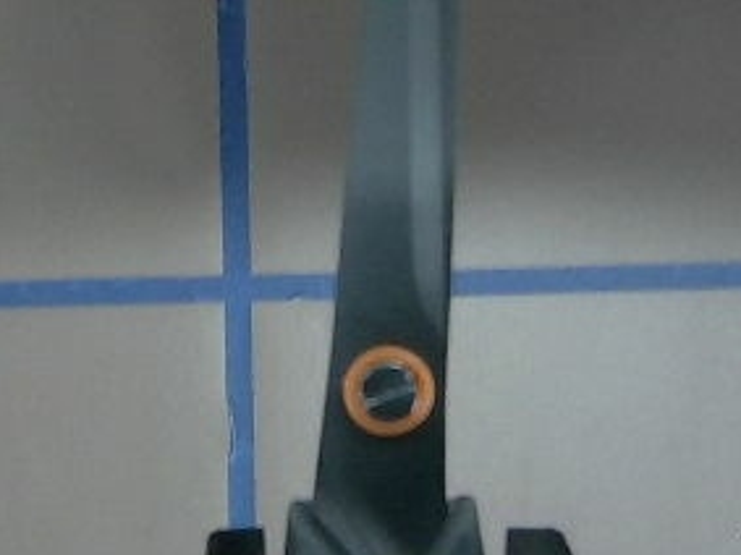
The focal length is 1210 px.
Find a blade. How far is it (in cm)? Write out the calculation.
Position in the image: (378, 485)
Endpoints: (353, 126), (453, 129)
Apparent size = √((453 − 353)² + (129 − 126)²) = 100 px
Real size ≈ 1.1 cm
Depth = focal length × real size ÷ apparent size = 1210 × 1.1 ÷ 100 = 13.3 cm
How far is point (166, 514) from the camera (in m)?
0.447
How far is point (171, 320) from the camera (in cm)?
43.5
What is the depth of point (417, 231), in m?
0.138
